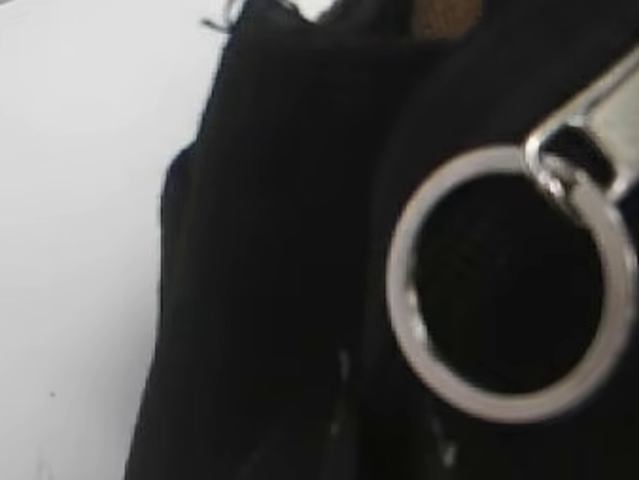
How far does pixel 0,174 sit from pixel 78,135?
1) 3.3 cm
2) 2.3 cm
1)
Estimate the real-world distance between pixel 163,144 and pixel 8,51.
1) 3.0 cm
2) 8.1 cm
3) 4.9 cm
2)
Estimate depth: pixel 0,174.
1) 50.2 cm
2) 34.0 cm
2)
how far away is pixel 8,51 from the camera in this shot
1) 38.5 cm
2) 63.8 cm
1)
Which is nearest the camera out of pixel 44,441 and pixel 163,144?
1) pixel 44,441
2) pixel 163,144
1)
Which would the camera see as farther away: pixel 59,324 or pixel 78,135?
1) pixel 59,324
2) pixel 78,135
2)
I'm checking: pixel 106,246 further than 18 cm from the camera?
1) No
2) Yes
2)
